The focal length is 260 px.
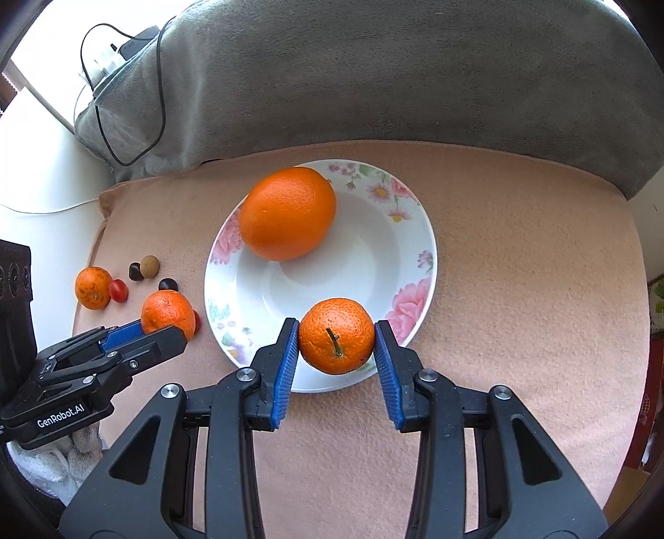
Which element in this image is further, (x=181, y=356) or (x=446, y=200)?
(x=181, y=356)

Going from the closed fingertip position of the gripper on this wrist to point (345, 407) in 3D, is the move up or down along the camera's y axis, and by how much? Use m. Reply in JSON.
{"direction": "down", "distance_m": 0.065}

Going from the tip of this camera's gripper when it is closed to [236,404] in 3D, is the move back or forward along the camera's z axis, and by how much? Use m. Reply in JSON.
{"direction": "back", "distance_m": 0.066}

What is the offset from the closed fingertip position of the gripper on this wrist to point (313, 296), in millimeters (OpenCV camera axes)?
(-16, -11, 64)

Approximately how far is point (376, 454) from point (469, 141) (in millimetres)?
263

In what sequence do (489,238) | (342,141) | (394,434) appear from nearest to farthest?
1. (394,434)
2. (489,238)
3. (342,141)

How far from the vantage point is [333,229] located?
8.08 inches

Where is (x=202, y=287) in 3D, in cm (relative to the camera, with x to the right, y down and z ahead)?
(-13.2, 2.6, 23.4)

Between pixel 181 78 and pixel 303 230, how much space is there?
20.5cm

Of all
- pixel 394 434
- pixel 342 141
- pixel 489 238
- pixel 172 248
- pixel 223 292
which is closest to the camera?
pixel 394 434

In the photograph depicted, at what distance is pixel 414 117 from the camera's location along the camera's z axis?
18.1 cm

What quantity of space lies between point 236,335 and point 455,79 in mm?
248

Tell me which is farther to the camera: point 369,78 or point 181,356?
point 181,356

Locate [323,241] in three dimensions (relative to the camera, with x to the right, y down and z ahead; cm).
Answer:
(-0.8, -1.7, 20.6)

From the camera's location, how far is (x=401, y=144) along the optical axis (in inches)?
8.48

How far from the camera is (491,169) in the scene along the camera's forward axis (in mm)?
184

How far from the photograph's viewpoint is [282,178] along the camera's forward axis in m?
0.165

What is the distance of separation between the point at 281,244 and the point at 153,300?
95 mm

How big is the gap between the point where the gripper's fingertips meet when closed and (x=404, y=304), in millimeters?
51

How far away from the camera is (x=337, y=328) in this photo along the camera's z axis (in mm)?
106

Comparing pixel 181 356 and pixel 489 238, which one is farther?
pixel 181 356

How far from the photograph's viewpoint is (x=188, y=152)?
26.2 centimetres

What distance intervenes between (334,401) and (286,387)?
0.097 meters

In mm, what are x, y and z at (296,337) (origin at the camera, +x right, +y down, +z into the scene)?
(-17, 34, 111)

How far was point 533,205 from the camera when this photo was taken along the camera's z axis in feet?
0.543

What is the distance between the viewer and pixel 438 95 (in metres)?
0.151

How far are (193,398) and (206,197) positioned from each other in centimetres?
27.3
